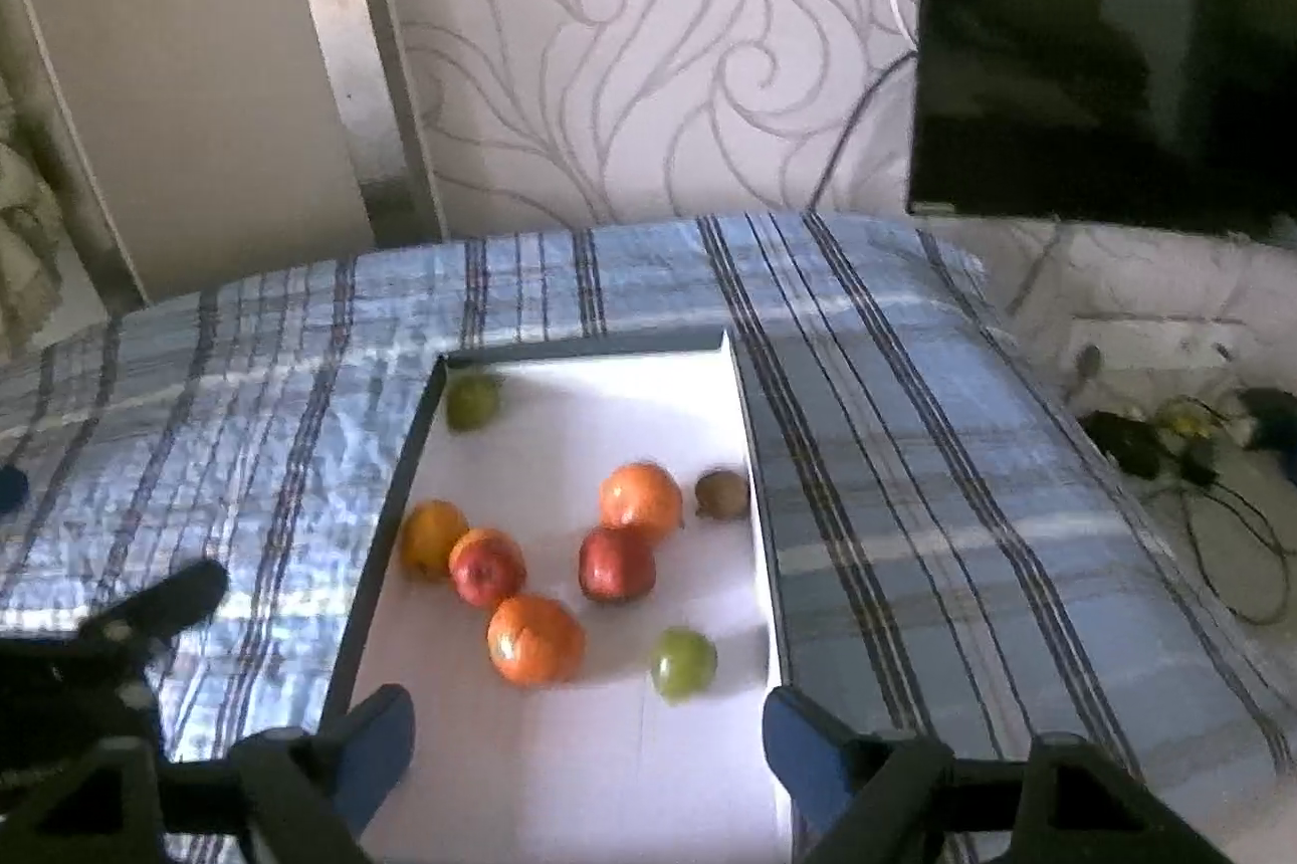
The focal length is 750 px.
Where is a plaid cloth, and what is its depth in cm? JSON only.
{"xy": [976, 586], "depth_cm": 31.4}
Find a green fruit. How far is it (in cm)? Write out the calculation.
Position in the image: (685, 659)
Edge pixels: (674, 703), (692, 631)
Size in the image = √((692 − 674)² + (703 − 631)²) = 74 px
Actual size ≈ 2.9 cm
Distance = focal length × actual size / size in the image = 750 × 2.9 / 74 = 29.4 cm
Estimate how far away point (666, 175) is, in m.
0.674
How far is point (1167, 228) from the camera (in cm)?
59.0
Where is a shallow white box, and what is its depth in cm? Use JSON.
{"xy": [590, 781], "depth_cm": 27.6}
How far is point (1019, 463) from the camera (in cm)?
37.0
